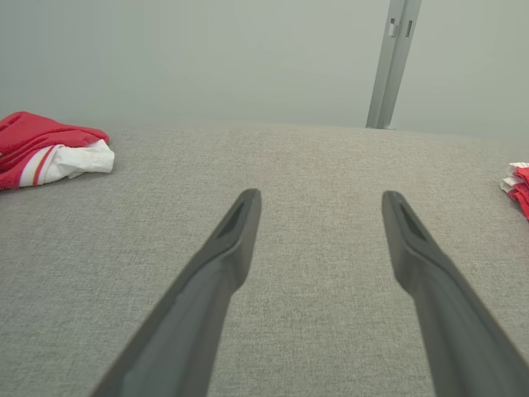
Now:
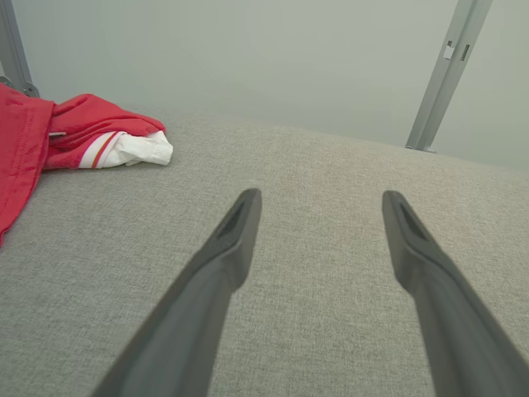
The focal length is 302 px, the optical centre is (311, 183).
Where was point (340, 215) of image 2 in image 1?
[288, 198]
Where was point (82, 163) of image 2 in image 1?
[22, 181]
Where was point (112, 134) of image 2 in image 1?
[49, 148]
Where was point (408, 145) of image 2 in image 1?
[368, 125]
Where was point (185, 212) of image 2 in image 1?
[131, 215]
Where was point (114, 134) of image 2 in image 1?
[51, 148]
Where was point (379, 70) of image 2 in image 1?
[328, 56]
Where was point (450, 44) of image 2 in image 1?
[393, 22]
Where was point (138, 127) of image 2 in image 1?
[76, 138]
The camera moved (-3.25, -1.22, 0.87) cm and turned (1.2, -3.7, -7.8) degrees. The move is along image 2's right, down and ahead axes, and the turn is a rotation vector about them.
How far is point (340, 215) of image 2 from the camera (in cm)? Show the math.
In image 1: (288, 198)
Lens distortion: small
Corrected for the turn = (288, 198) rotated by (-1.2, 3.7, 7.8) degrees = (305, 202)
Parallax in x = 305 - 340 = -35 px
Pixels from centre = 305 - 311 = -6 px
Depth = (focal length · move right - pixels from centre · move ahead) / parallax = (302 · (-3.25) - (-6) · 0.87) / (-35) = (-981.5 - (-5.22)) / (-35) = -976.28 / (-35) = 27.9 cm
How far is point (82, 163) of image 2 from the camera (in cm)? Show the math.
In image 1: (22, 181)
Lens distortion: too large to triangulate
Estimated depth ≈ 27.5 cm
